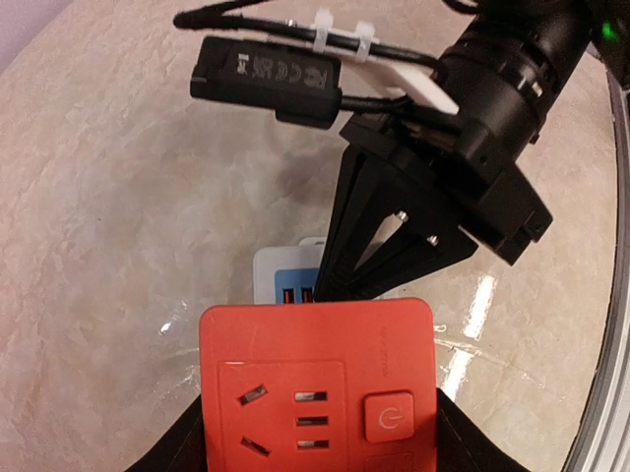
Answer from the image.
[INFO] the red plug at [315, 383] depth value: 0.074 meters
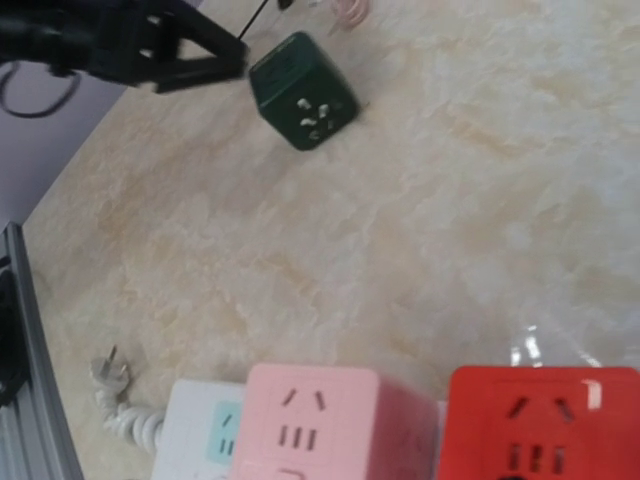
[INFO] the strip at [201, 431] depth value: 0.278 meters
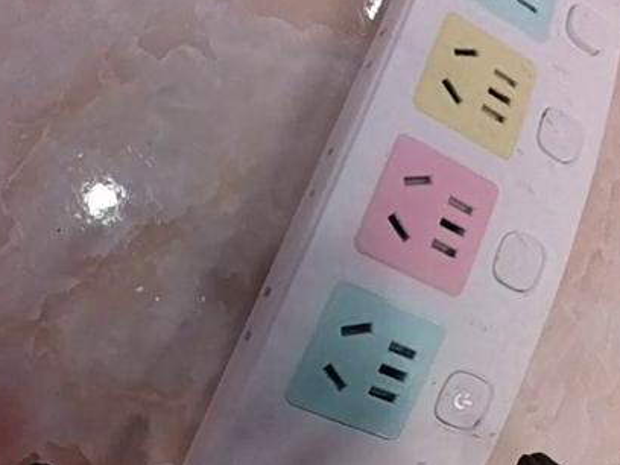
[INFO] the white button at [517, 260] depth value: 0.145 meters
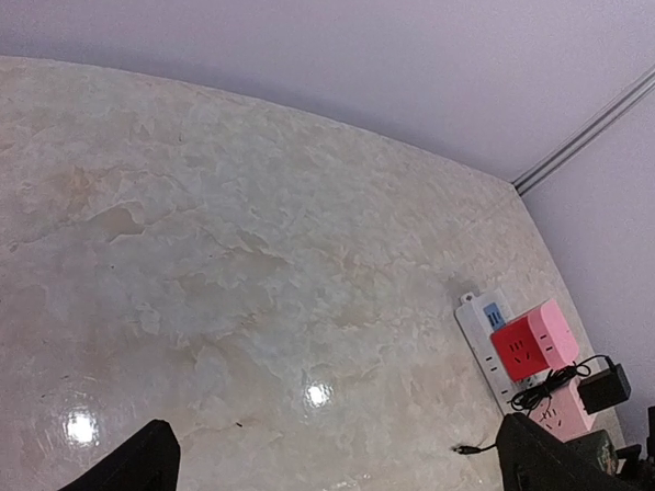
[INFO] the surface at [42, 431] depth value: 0.158 meters
